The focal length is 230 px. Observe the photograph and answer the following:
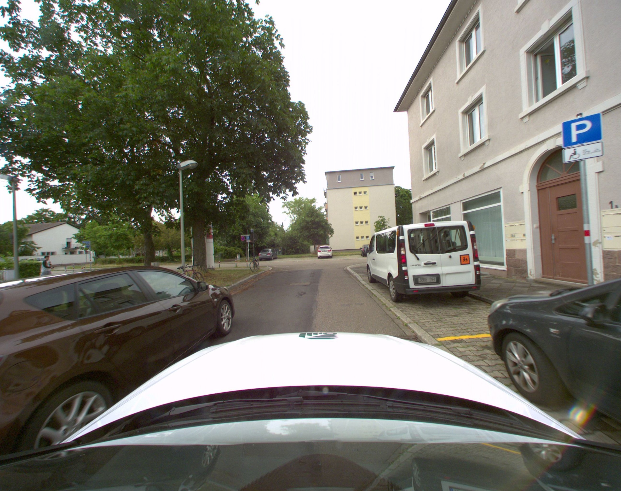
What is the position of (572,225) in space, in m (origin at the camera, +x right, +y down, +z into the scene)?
(6.32, -0.44, 5.71)

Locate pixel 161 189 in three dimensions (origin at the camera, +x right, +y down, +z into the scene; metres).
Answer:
(-6.06, -2.11, 9.16)

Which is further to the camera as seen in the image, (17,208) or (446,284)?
(17,208)

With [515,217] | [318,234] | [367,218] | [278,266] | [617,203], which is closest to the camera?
[617,203]

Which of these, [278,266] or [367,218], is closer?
[278,266]

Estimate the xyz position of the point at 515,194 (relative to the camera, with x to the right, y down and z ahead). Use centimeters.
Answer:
(608, -148, 704)

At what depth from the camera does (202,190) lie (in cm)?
1136

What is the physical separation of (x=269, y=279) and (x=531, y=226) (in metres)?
10.2

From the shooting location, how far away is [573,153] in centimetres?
370

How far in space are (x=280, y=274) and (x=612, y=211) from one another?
12.6 m

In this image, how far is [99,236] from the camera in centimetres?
3152

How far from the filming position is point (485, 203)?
8.90 meters

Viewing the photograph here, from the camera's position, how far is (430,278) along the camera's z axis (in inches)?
211

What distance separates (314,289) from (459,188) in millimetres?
7395

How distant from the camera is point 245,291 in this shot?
355 inches

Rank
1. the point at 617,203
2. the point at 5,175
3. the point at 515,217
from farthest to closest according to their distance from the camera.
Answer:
1. the point at 5,175
2. the point at 515,217
3. the point at 617,203

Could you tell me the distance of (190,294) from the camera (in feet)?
11.5

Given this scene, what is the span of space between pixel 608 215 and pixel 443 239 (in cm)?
311

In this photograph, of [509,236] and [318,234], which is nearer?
[509,236]

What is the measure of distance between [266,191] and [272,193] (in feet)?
1.50

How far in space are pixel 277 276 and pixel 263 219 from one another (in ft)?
64.8

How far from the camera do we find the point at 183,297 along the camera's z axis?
11.1 ft

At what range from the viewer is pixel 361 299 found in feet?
21.8
